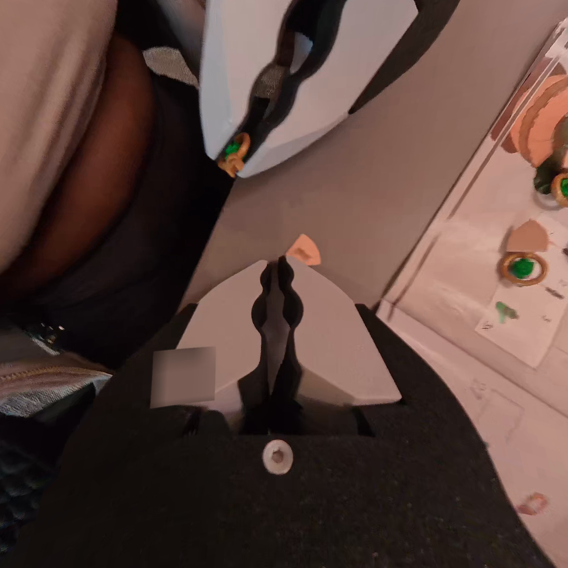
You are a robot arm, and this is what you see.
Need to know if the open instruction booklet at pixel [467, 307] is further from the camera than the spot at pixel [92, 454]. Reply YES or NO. YES
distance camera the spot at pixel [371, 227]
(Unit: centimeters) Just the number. 14.7
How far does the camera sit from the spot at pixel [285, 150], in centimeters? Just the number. 11.2
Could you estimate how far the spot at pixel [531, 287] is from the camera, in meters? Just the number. 0.142
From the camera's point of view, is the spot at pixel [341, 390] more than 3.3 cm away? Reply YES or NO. YES
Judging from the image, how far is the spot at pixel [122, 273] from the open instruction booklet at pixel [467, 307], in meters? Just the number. 0.263
